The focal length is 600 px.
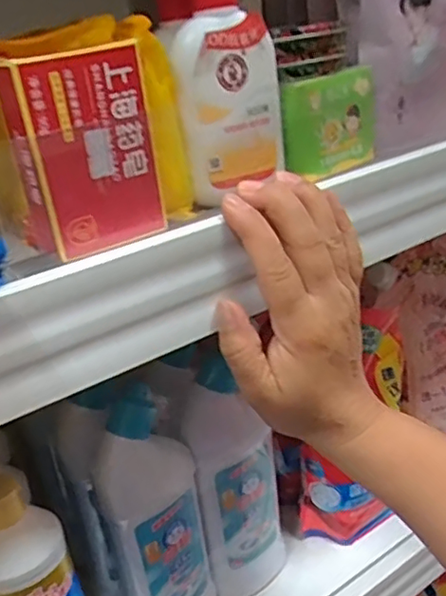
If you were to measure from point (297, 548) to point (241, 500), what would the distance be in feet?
0.411

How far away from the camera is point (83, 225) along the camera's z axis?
0.961 ft

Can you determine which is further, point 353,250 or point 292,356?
point 353,250

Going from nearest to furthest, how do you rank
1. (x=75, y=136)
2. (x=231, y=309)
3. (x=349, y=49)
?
(x=75, y=136), (x=231, y=309), (x=349, y=49)

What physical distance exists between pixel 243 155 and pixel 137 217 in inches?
2.91

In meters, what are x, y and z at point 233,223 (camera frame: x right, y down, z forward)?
(0.006, -0.038, 0.316)

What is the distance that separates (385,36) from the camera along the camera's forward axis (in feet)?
1.279

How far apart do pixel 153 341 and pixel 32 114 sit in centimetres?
12.3

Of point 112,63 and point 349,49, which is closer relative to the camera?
point 112,63

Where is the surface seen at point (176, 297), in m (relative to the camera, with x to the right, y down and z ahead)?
(-0.025, 0.000, 0.320)

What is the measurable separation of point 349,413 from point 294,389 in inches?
1.66

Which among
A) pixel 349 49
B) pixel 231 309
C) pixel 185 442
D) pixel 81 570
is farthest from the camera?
pixel 81 570

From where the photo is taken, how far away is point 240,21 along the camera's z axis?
0.320 m

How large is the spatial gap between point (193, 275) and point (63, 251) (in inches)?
2.73

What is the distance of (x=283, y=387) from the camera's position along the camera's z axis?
325 millimetres

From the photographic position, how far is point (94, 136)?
0.284 metres

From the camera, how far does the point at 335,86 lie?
0.368 m

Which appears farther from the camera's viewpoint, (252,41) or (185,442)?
(185,442)

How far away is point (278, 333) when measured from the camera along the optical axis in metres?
0.324

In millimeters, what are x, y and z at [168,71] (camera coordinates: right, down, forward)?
(-28, -115, 316)

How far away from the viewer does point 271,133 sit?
1.139ft

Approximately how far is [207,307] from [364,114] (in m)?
0.167

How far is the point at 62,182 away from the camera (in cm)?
28.1
